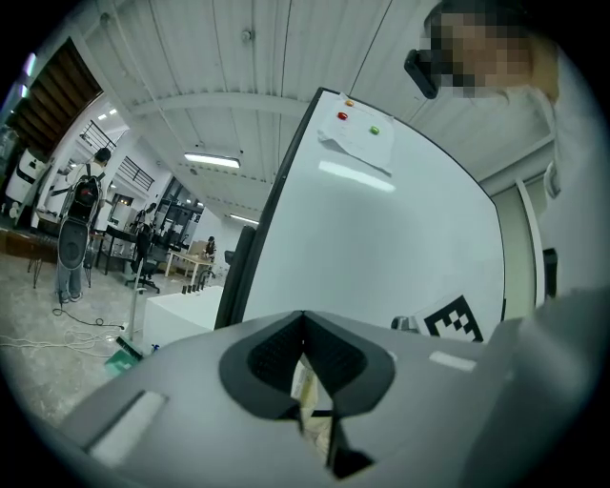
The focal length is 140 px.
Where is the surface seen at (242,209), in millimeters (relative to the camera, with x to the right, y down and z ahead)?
(-2092, -1130, 4560)

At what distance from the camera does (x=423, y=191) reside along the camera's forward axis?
0.300 m

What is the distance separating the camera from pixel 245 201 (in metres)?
3.970

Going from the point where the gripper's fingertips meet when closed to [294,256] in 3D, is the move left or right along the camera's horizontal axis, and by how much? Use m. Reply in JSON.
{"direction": "left", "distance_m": 0.025}

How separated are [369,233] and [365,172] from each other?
141 millimetres

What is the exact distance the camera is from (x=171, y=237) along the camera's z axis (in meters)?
4.758

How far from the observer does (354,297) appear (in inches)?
8.86

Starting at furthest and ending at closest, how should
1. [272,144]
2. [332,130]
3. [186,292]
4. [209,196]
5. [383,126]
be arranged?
[209,196] → [272,144] → [186,292] → [383,126] → [332,130]

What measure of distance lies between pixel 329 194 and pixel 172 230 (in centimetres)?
746.4

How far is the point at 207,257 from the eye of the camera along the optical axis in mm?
4159

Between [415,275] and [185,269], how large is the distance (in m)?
5.468

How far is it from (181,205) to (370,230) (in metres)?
7.220

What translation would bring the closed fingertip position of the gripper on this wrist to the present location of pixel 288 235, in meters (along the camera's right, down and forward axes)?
(-0.035, -0.064, 0.123)

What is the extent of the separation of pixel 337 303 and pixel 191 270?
529.3 cm

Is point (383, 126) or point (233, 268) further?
point (383, 126)

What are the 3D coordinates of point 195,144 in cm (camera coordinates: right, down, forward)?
(-200.5, -181.7, 196.1)

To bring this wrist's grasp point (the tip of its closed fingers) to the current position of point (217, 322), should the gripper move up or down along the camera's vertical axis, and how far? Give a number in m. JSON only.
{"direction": "down", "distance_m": 0.070}

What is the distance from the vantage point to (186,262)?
3918 mm

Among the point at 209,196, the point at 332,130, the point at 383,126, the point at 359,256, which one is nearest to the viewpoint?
the point at 359,256

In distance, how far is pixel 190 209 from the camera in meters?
4.957

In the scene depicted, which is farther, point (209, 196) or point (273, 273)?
point (209, 196)

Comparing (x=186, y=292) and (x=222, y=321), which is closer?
(x=222, y=321)

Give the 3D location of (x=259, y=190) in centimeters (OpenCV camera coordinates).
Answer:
(-105.7, -124.0, 319.2)

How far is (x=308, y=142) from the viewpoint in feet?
0.908

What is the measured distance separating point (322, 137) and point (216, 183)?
12.978 ft

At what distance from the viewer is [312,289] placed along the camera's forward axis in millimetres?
221

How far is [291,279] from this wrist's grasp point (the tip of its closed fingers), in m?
0.114
